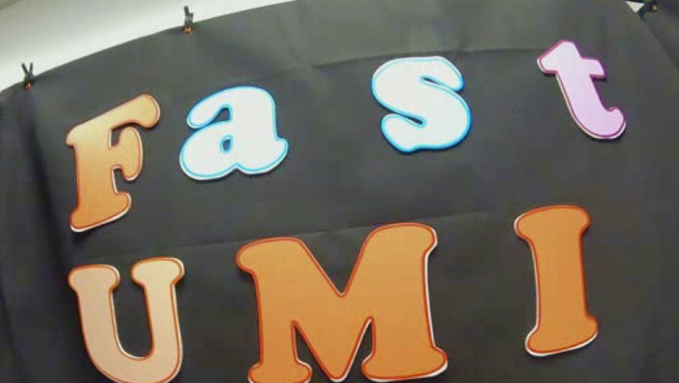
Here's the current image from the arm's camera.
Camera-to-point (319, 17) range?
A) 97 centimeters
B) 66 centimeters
A) 97 centimeters
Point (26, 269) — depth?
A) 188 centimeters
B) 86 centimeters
B) 86 centimeters
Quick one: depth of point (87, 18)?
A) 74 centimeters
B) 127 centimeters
B) 127 centimeters
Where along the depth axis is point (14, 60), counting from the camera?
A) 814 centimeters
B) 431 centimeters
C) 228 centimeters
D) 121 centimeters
D) 121 centimeters
